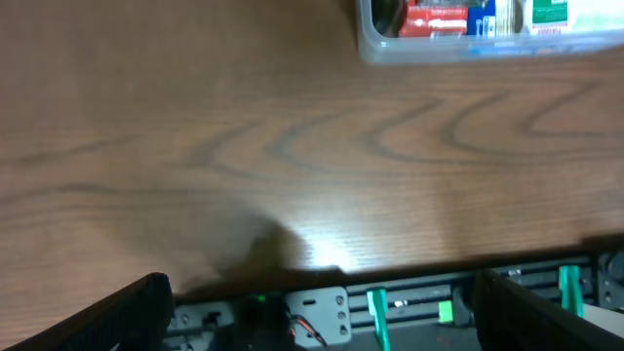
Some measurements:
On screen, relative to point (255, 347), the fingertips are higher.
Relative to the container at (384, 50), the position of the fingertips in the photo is lower.
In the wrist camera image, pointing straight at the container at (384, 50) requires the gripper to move up.
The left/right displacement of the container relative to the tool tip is 7.7 cm to the right.
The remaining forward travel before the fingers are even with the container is 29.4 cm.
